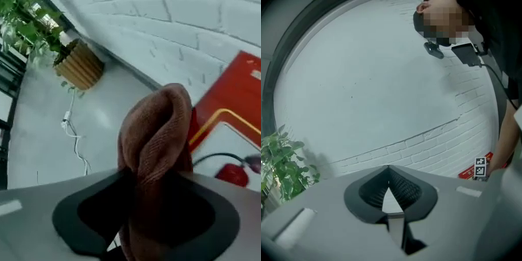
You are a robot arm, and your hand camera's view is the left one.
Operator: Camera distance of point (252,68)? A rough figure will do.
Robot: approx. 8 cm
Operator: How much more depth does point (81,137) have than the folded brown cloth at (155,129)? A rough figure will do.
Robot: approx. 101 cm
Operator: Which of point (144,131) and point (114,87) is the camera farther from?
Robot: point (114,87)
